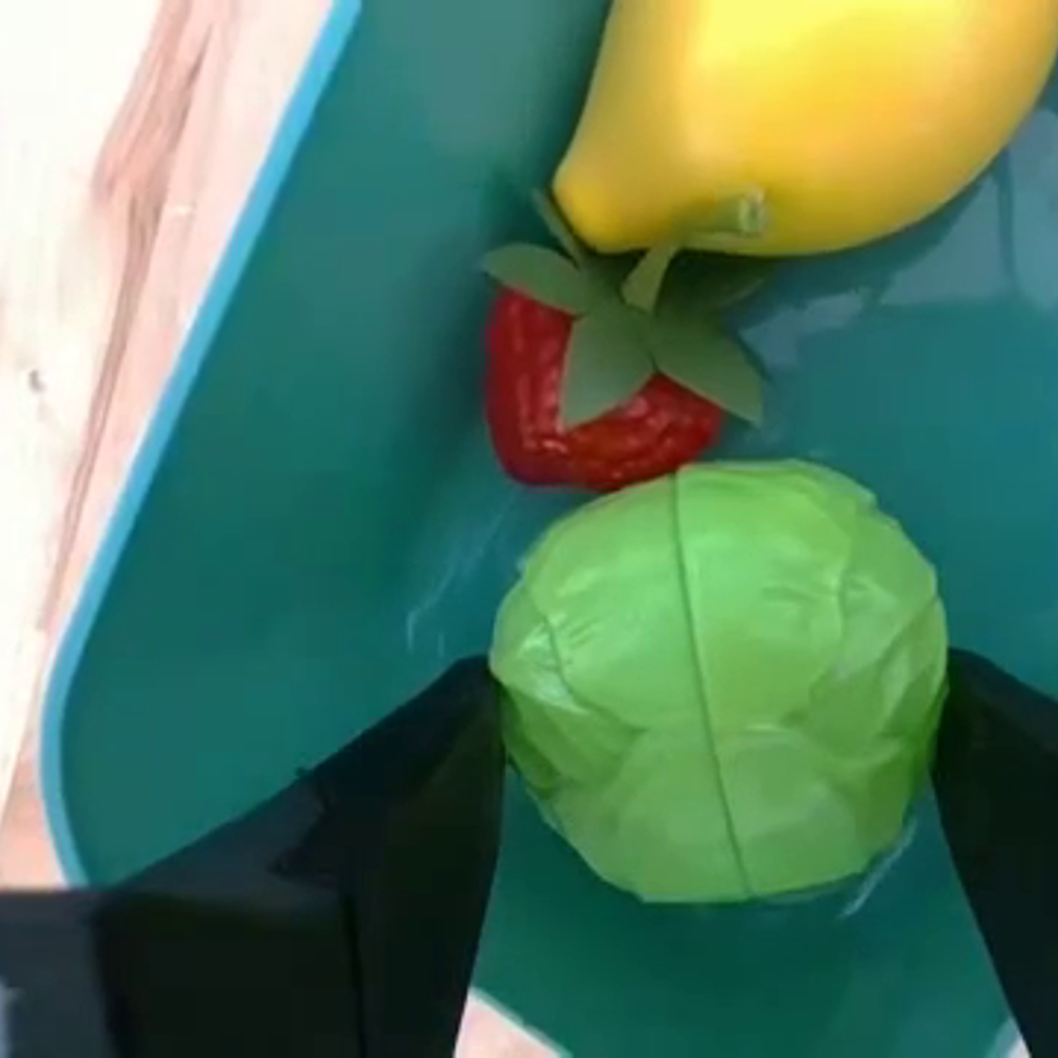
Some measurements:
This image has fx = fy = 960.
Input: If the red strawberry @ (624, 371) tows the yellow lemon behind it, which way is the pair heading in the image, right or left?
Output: left
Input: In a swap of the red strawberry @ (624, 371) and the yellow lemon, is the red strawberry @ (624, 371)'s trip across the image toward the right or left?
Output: right
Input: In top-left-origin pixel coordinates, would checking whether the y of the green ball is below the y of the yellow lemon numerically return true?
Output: no
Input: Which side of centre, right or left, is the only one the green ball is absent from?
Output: left
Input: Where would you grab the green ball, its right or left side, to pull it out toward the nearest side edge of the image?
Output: right
